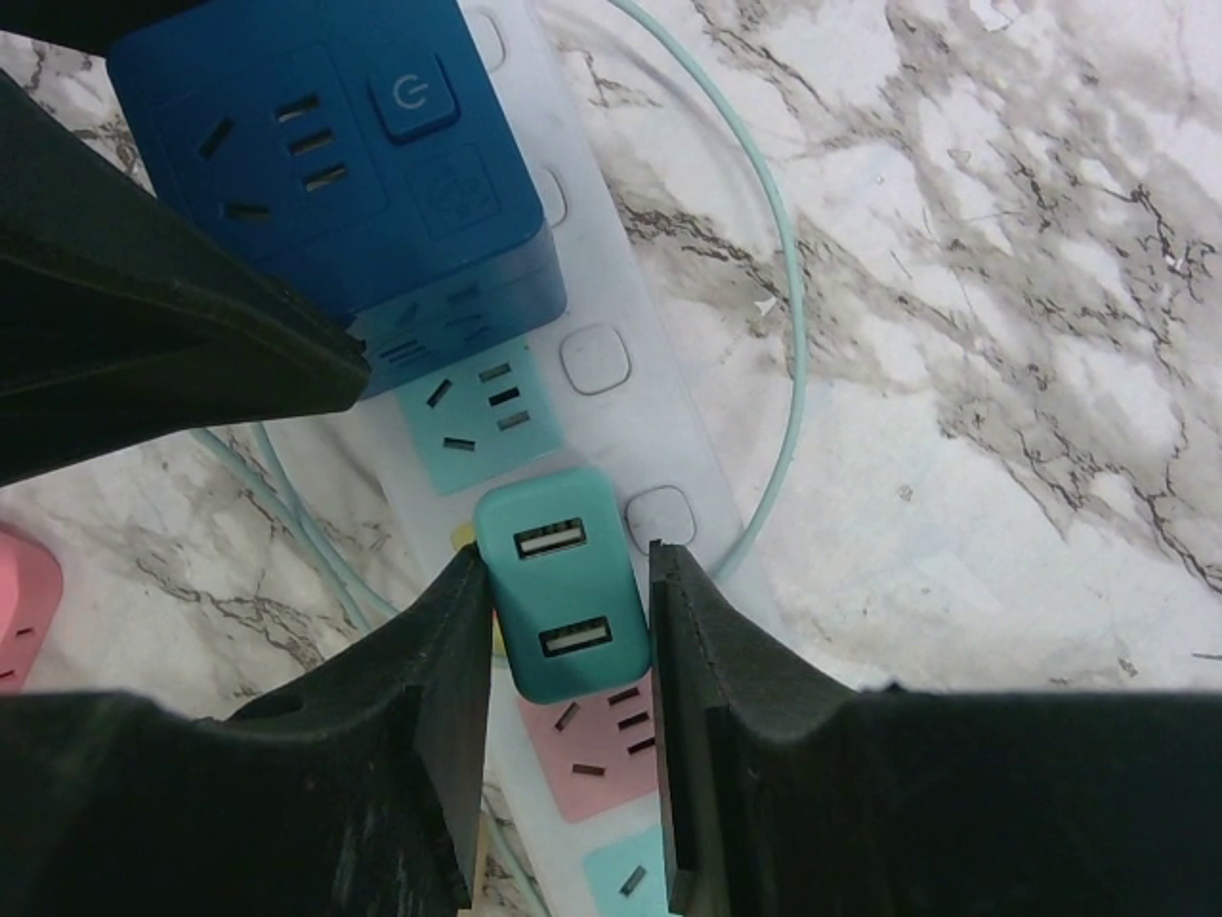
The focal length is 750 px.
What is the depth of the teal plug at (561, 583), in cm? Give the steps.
Real size ~ 3.9 cm
Edge pixels: (535, 477), (589, 694)
Size in the image = sqrt((589 - 535)**2 + (694 - 477)**2) = 224 px
Distance = focal length * real size / size in the image = 750 * 3.9 / 224 = 13.1 cm
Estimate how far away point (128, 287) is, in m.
0.07
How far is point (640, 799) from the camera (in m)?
0.18
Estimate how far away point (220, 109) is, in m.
0.12
